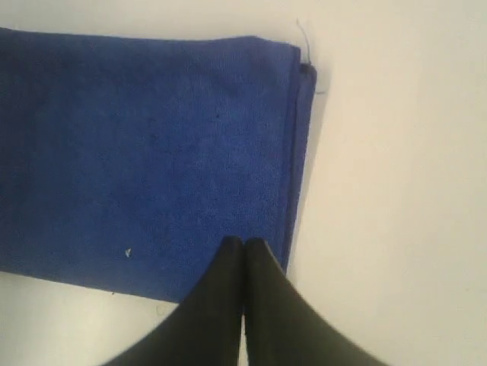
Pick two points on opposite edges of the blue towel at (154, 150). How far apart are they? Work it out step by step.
Actual size ≈ 17.4 cm
Edge pixels: (150, 296), (158, 40)
Size in pixels = √((158 - 150)² + (296 - 40)²) = 256 px
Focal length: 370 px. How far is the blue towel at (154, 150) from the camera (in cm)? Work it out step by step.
Distance from the camera = focal length · actual size / size in pixels = 370 · 17.4 / 256 = 25.1 cm
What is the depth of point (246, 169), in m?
0.247
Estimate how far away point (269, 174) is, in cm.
24.4
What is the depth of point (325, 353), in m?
0.062
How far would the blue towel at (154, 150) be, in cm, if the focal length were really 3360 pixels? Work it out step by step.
Distance from the camera = focal length · actual size / size in pixels = 3360 · 17.4 / 256 = 228.4 cm
